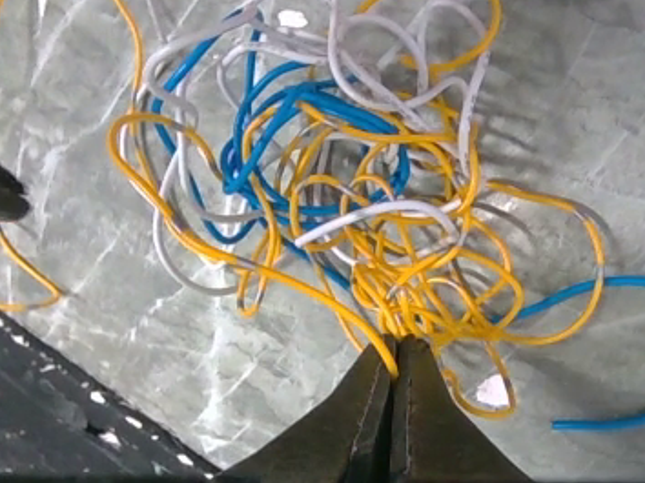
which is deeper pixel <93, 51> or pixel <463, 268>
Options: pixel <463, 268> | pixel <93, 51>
pixel <93, 51>
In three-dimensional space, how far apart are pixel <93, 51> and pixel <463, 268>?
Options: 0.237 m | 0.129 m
0.129 m
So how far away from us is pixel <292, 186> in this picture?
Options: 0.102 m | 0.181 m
0.181 m
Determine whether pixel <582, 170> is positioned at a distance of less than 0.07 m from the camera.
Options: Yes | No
No
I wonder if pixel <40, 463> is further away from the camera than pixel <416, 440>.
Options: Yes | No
Yes
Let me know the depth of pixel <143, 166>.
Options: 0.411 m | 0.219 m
0.219 m
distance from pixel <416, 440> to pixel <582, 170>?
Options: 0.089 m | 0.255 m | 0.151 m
0.089 m
